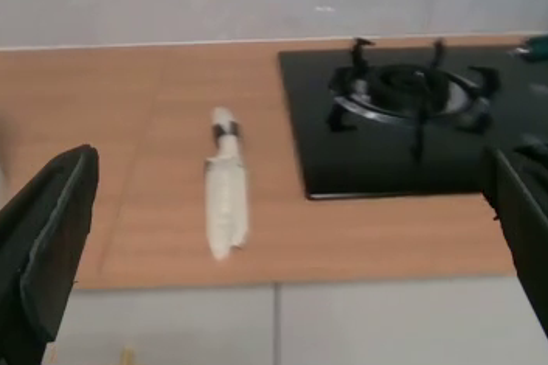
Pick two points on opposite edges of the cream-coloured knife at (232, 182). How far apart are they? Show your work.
Physical size ≈ 4.0 cm
Edge pixels: (207, 183), (246, 182)
Size in the image = sqrt((246 - 207)^2 + (183 - 182)^2) = 39 px
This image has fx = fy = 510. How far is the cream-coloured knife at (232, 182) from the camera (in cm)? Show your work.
Depth = focal length * physical size / size in the image = 510 * 4.0 / 39 = 52.3 cm
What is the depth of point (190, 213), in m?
0.501
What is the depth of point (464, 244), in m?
0.463
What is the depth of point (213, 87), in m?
0.733
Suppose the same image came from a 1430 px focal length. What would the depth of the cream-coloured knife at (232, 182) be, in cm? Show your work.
Depth = focal length * physical size / size in the image = 1430 * 4.0 / 39 = 146.7 cm
